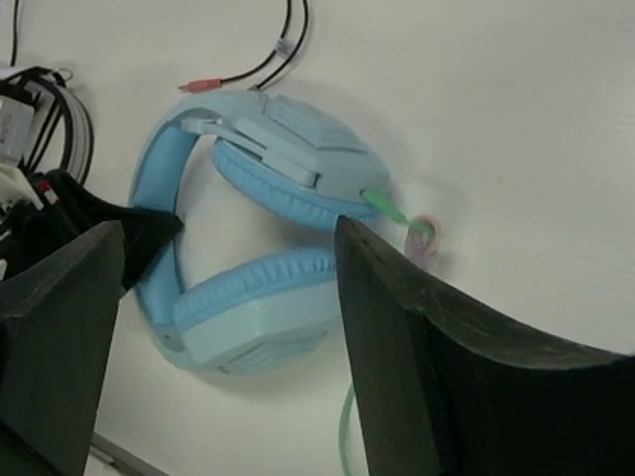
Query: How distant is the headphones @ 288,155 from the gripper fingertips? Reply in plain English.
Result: 18.6 cm.
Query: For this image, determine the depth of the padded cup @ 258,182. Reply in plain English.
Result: The depth is 33.8 cm.
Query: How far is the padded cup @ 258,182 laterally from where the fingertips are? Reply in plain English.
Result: From here, 1.1 cm to the right.
